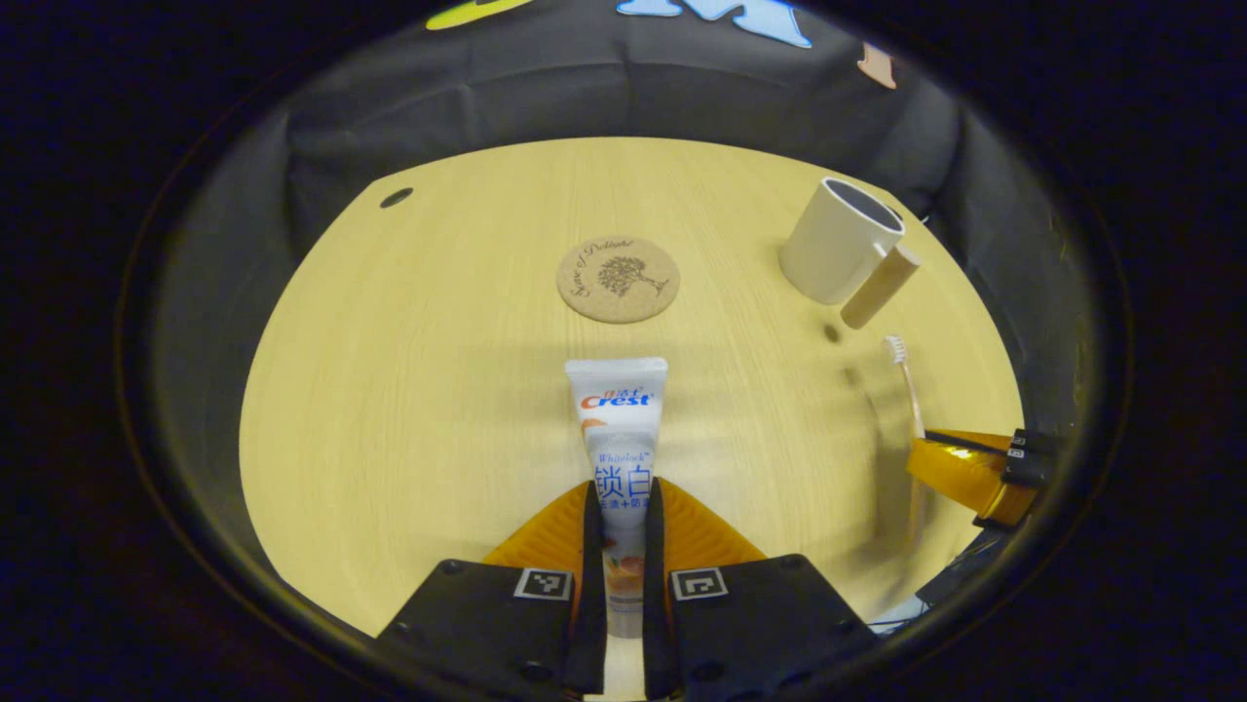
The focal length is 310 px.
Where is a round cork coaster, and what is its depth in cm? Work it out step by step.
Pixel: (617, 281)
Endpoints: (556, 280), (678, 280)
Apparent span = 678 - 556 = 122 px
Real span ≈ 8.9 cm
Distance from the camera = focal length × real span / apparent span = 310 × 8.9 / 122 = 22.6 cm
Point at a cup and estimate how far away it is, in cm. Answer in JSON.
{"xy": [842, 254], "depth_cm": 17.9}
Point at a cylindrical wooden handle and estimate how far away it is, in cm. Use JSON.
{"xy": [885, 284], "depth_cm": 14.6}
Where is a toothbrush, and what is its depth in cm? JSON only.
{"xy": [889, 342], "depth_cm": 15.8}
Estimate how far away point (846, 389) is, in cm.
19.1
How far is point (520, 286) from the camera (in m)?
0.217
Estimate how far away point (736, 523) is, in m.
0.147
